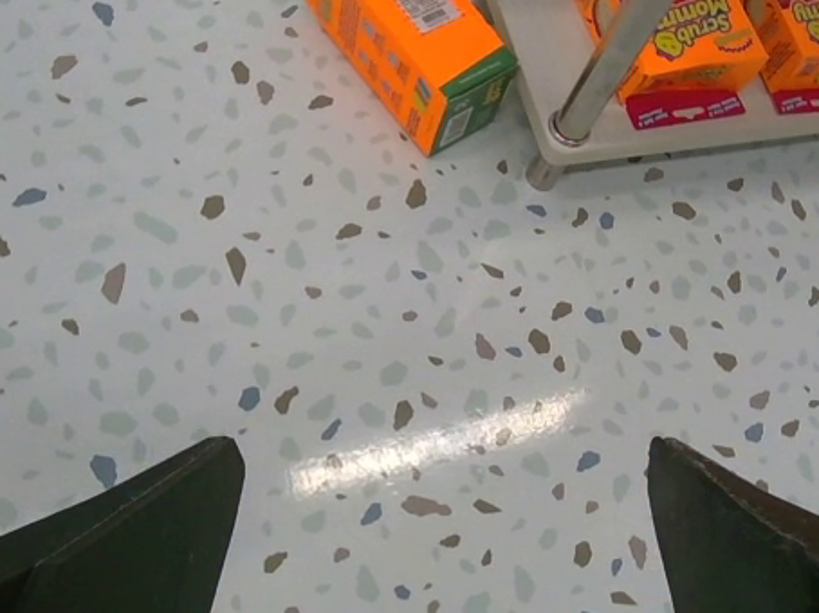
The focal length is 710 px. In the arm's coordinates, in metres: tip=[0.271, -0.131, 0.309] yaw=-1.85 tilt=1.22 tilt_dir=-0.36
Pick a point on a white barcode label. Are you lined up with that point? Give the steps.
White barcode label: at (426, 4)
Spot straight below the gripper: (347, 552)
Error right in the image ≈ 0.023 m
Error up in the image ≈ 0.351 m
Image right, in the arm's axes = (cos(yaw), sin(yaw)) = (cos(-1.85), sin(-1.85)) = (-0.276, -0.961)
Image up, in the arm's axes = (-sin(yaw), cos(yaw)) = (0.961, -0.276)
Move = error right * image right + error up * image up = 0.023 * (-0.276, -0.961) + 0.351 * (0.961, -0.276) = (0.331, -0.119) m
Goal = tip + move = (0.271, -0.131) + (0.331, -0.119) = (0.602, -0.250) m
Distance to move = sqrt(0.331^2 + (-0.119)^2) = 0.352 m
Lined up (within 0.02 m)? 0.352 >= 0.02, so no
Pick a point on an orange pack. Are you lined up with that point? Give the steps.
Orange pack: at (386, 2)
Spot straight below the gripper: (347, 552)
Error right in the image ≈ -0.004 m
Error up in the image ≈ 0.346 m
Image right, in the arm's axes = (cos(yaw), sin(yaw)) = (cos(-1.85), sin(-1.85)) = (-0.276, -0.961)
Image up, in the arm's axes = (-sin(yaw), cos(yaw)) = (0.961, -0.276)
Move = error right * image right + error up * image up = -0.004 * (-0.276, -0.961) + 0.346 * (0.961, -0.276) = (0.334, -0.092) m
Goal = tip + move = (0.271, -0.131) + (0.334, -0.092) = (0.605, -0.223) m
Distance to move = sqrt(0.334^2 + (-0.092)^2) = 0.346 m
Lined up (within 0.02 m)? 0.346 >= 0.02, so no
